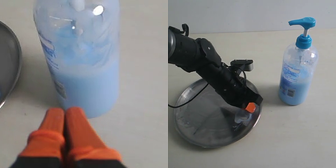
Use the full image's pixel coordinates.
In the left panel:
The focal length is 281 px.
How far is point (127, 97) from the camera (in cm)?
39.5
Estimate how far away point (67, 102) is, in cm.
36.1
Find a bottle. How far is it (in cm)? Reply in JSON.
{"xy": [79, 51], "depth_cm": 27.3}
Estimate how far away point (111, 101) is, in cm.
37.4
